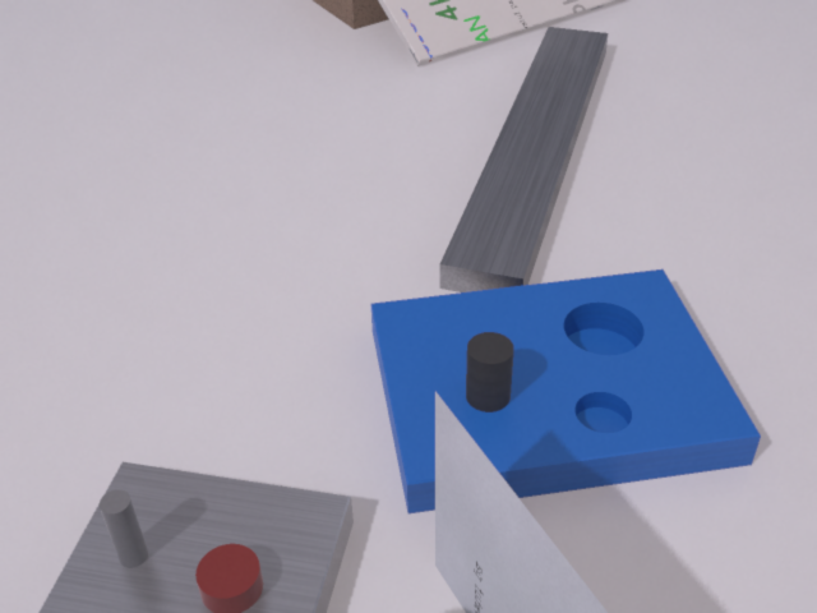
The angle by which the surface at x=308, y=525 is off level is 0°.
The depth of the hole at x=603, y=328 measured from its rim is 1.1 centimetres.
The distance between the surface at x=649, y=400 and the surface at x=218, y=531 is 11.8 centimetres.
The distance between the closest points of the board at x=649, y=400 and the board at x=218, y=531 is 1.4 centimetres.
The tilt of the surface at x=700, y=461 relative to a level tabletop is 90°.
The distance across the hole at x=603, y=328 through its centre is 2.3 centimetres.
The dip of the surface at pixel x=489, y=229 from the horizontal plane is 0°.
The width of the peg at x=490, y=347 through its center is 1.2 centimetres.
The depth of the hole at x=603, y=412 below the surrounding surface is 0.6 centimetres.
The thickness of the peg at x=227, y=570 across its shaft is 1.4 centimetres.
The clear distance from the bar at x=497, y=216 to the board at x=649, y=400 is 0.5 centimetres.
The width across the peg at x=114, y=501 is 0.7 centimetres.
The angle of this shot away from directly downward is 49°.
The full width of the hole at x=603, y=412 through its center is 1.5 centimetres.
